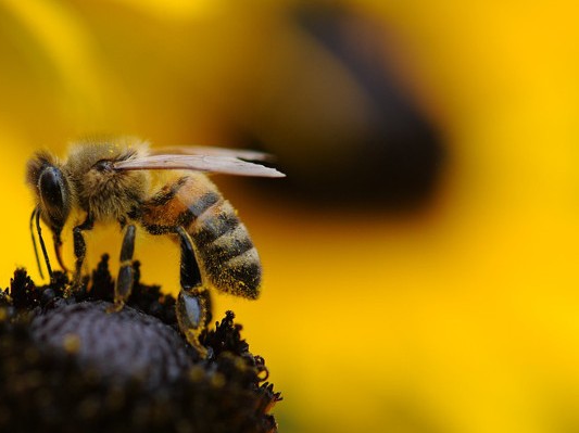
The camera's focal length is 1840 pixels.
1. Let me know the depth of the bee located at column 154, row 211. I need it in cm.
In camera coordinates, the bee located at column 154, row 211 has a depth of 8.9 centimetres.
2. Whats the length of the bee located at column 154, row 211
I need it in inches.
Along its longest axis, the bee located at column 154, row 211 measures 0.5 inches.
